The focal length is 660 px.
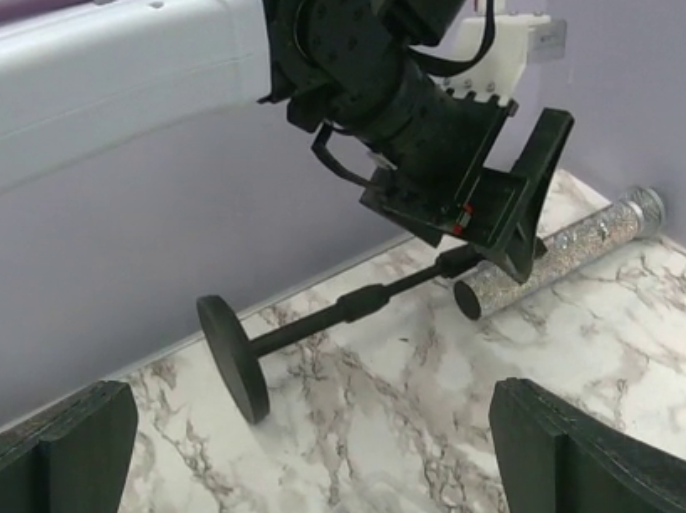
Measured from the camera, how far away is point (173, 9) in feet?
0.88

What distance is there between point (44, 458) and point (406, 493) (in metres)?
0.41

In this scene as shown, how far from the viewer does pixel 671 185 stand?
2.056 feet

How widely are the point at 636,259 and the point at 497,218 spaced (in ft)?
0.91

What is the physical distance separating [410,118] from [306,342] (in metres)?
0.28

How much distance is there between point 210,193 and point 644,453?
0.53m

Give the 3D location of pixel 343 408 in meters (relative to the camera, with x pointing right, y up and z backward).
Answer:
(0.000, -0.127, -0.543)

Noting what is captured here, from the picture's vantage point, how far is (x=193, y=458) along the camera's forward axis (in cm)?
52.5

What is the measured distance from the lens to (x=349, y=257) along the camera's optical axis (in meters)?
0.72

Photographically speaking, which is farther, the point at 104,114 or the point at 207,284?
the point at 207,284

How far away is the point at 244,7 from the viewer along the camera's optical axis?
0.29m

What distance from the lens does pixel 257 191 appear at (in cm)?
61.9

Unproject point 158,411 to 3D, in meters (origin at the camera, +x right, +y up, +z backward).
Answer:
(-0.161, -0.135, -0.565)

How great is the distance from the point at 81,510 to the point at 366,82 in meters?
0.28

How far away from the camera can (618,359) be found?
0.54m

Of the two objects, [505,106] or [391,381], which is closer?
[505,106]

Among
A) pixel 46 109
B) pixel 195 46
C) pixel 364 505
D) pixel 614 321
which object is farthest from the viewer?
pixel 614 321

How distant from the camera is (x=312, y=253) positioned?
2.283ft

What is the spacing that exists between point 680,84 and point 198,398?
0.50 metres

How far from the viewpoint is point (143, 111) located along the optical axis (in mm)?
278

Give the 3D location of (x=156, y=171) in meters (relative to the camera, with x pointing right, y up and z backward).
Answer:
(-0.156, 0.070, -0.558)

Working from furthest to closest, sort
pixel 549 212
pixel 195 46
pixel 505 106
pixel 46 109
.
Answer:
pixel 549 212 > pixel 505 106 > pixel 195 46 > pixel 46 109
